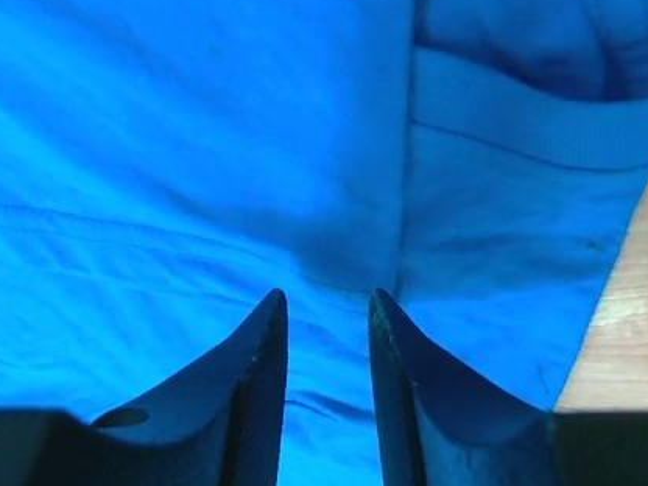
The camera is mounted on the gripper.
farther one between the spot at pixel (293, 232) and the spot at pixel (382, 334) ... the spot at pixel (293, 232)
straight-line distance the spot at pixel (640, 154) to the ribbed collar at (542, 131) ... 1.9 centimeters
distance camera to the spot at pixel (64, 357) ... 22.1 centimeters
